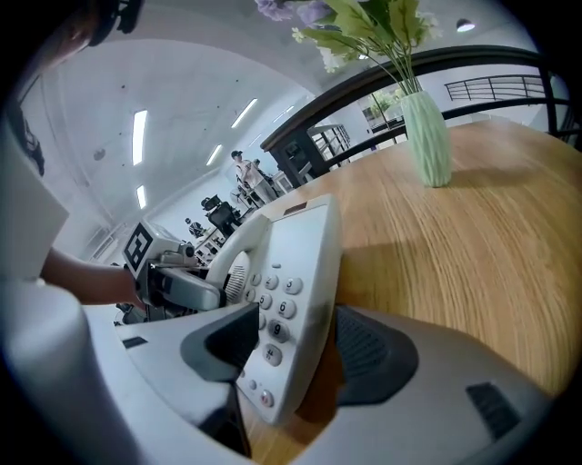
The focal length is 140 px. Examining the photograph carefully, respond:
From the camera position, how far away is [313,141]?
510mm

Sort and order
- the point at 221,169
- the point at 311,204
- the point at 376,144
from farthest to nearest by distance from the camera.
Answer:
the point at 221,169, the point at 376,144, the point at 311,204

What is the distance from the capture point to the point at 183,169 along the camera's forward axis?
163.56 inches

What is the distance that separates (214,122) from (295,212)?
5463 mm

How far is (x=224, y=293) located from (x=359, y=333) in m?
0.121

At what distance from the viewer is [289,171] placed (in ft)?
2.094

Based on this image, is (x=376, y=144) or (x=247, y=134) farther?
(x=247, y=134)

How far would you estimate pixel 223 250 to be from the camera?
0.167 metres

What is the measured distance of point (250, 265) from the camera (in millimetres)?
168

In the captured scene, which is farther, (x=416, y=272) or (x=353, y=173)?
(x=353, y=173)

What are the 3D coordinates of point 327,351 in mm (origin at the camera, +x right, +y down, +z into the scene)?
(29, 97, 93)

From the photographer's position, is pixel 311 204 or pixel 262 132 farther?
pixel 262 132

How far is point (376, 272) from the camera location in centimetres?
12.2

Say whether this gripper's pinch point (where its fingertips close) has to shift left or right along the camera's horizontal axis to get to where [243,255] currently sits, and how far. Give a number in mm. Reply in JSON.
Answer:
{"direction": "left", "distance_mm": 62}

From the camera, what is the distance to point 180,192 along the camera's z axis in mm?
4226

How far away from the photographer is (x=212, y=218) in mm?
2082

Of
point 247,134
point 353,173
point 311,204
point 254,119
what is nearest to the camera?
point 311,204

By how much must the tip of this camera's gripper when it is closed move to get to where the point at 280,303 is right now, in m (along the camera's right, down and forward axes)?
(-0.003, 0.002, -0.002)

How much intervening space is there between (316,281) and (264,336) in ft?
0.209

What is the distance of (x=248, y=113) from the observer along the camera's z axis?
11.909 feet

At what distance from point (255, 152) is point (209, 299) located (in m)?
5.947

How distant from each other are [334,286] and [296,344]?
53mm

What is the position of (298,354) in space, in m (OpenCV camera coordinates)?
(0.004, 0.077, 0.073)

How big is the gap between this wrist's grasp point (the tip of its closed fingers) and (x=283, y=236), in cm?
7.0

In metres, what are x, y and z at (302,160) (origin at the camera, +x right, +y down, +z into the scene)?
(0.132, -1.090, 1.829)

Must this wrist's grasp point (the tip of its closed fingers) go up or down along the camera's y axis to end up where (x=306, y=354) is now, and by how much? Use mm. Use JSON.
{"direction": "down", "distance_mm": 27}

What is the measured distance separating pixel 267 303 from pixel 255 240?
92mm
